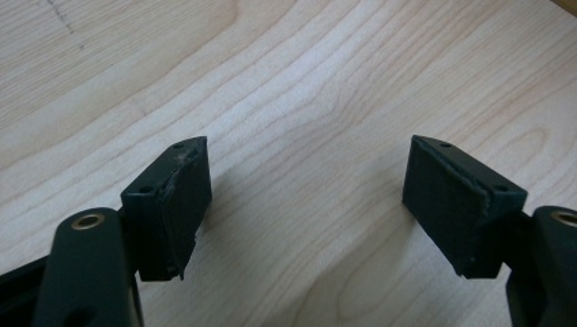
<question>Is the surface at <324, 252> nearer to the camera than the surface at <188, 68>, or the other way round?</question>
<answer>The surface at <324, 252></answer>
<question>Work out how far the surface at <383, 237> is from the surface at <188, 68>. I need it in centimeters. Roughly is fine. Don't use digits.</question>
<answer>Ten centimetres</answer>
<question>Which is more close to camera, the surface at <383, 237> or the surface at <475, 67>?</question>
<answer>The surface at <383, 237></answer>
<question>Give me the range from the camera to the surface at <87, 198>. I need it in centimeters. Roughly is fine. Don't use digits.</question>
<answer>Ten centimetres</answer>
